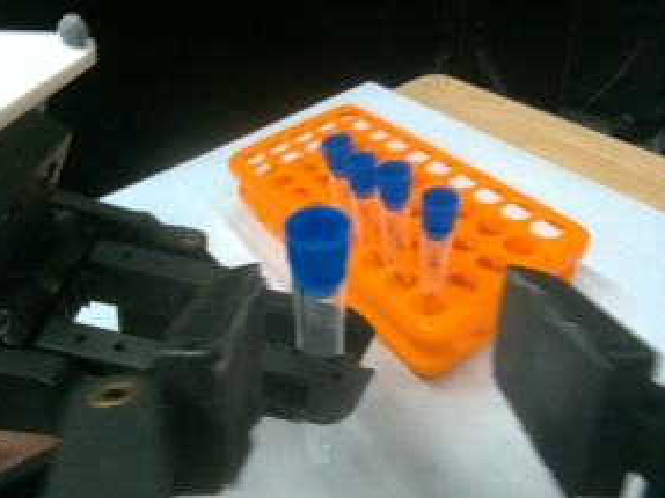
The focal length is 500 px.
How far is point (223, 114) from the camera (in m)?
1.069
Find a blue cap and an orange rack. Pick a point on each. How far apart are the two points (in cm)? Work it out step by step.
Blue cap: pixel (316, 225), depth ≈ 12.1 cm
Orange rack: pixel (510, 230), depth ≈ 29.0 cm
Difference in the image plane ≈ 10.9 cm
Depth difference = 29.0 - 12.1 = 16.9 cm
Straight-line distance = √(difference in the image plane² + depth difference²) = √(10.9² + 16.9²) = 20.1 cm
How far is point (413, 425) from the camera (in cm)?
26.4
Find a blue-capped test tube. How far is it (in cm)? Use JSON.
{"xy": [439, 198], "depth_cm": 21.1}
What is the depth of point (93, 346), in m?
0.130
